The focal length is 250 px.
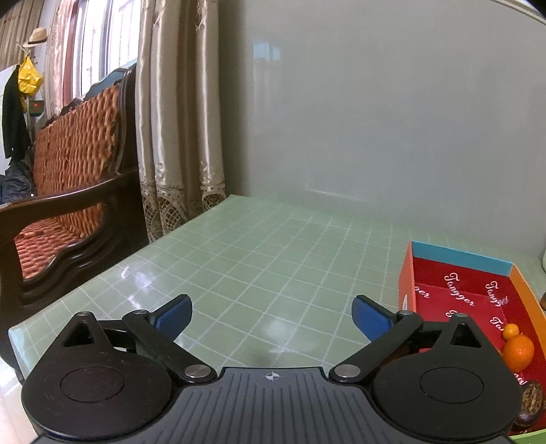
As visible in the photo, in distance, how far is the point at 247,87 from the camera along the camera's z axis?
0.531 m

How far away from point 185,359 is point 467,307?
0.326 metres

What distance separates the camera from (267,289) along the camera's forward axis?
0.293 meters

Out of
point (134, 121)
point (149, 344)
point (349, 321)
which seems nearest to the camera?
point (149, 344)

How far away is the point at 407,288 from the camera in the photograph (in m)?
0.221

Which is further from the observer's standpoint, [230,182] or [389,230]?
[230,182]

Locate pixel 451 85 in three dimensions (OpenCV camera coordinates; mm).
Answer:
(336, -280, 326)

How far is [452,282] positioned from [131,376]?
0.351 meters

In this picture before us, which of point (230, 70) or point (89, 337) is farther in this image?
point (230, 70)

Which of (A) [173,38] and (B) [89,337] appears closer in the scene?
(B) [89,337]

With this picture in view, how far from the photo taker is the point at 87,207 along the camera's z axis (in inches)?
19.45

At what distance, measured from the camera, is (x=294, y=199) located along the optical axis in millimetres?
592

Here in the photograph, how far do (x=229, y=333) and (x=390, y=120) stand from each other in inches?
17.96

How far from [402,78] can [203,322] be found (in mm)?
517

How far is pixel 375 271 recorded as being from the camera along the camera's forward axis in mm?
325

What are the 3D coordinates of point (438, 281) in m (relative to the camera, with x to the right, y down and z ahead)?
(0.217, 0.060, 0.279)

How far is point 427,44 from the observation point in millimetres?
313

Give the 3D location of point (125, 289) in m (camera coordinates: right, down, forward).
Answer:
(-0.184, 0.067, 0.276)

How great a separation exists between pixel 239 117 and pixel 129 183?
34.1 cm

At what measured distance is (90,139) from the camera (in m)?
0.642

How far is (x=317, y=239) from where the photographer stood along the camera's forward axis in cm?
40.5

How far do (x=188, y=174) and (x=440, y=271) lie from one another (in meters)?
0.560

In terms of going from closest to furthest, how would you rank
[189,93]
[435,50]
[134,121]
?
1. [435,50]
2. [189,93]
3. [134,121]
